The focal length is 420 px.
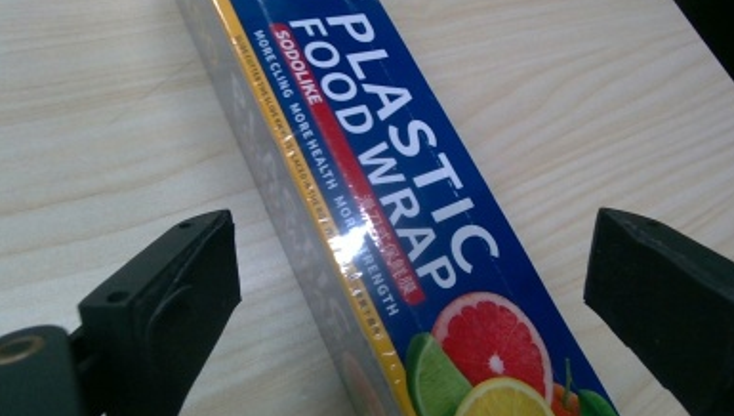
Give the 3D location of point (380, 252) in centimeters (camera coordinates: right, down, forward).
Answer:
(0.3, 1.1, 10.1)

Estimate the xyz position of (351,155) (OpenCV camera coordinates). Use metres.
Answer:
(-0.004, -0.014, 0.108)

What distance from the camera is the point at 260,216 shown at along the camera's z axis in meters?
0.152

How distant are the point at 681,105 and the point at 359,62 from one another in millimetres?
204

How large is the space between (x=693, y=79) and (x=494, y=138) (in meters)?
0.144

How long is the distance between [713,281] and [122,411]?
0.096 metres

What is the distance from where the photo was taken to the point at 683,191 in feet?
0.664

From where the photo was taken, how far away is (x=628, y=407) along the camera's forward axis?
0.159 m

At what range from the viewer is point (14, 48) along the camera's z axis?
0.497 ft

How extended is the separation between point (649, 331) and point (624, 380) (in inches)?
4.15

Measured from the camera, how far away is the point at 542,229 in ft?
0.576

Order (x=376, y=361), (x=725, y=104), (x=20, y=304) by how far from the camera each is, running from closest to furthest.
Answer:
(x=376, y=361), (x=20, y=304), (x=725, y=104)

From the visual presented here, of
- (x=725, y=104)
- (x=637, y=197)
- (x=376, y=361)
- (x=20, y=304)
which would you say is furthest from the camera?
(x=725, y=104)

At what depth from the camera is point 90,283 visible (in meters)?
0.132

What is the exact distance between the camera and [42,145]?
0.468 ft

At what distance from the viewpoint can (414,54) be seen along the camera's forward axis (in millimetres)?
191

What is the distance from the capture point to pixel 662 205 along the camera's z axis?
19.6 centimetres

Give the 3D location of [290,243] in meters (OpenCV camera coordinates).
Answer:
(-0.025, 0.012, 0.136)

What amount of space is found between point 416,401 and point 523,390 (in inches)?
1.05

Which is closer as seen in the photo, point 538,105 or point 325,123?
point 325,123

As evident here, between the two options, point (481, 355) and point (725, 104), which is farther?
point (725, 104)

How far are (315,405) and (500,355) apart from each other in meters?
0.067

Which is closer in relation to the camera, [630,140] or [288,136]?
[288,136]
